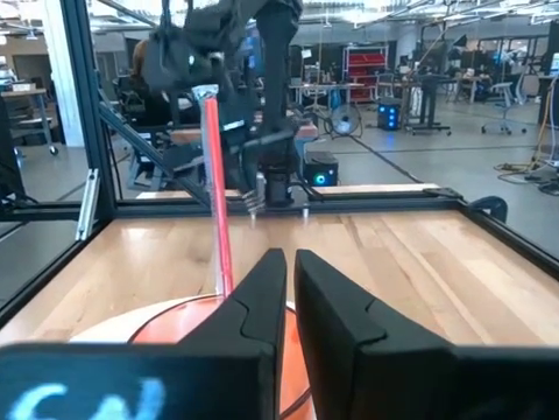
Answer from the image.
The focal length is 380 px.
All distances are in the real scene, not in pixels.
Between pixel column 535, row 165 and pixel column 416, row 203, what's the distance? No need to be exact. 366 cm.
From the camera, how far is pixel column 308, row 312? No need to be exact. 9 cm.
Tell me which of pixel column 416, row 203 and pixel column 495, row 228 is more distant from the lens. Pixel column 416, row 203.
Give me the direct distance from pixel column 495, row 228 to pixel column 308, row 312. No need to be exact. 69 cm.
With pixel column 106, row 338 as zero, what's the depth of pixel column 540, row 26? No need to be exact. 405 cm.
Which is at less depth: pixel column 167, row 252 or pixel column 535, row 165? Pixel column 167, row 252.
